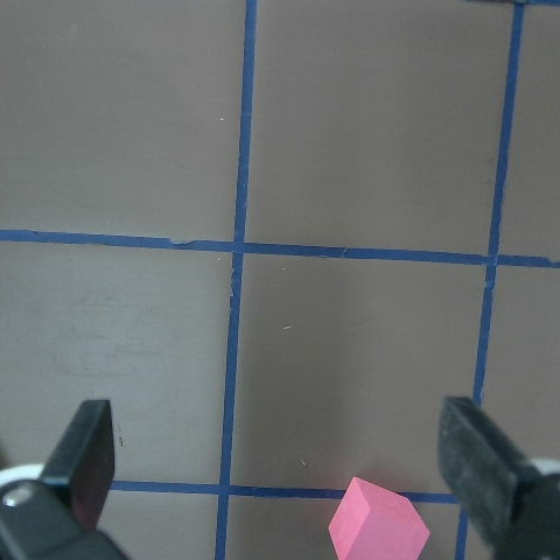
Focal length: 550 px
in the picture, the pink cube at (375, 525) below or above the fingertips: Below.
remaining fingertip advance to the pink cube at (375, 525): 27.2 centimetres.
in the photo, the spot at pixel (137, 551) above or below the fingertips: Below.
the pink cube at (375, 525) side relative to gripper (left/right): Right.
